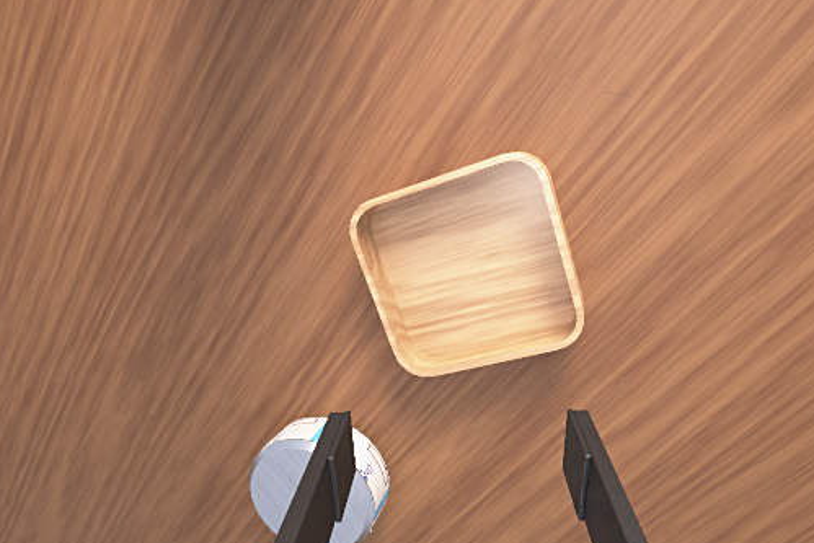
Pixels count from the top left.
gripper-frame vertical shift to the can	Down: 98 mm.
the tray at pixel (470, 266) or the spot at pixel (442, 126) closer to end-of-arm tool	The tray.
the can lateral side relative to the gripper	Left.
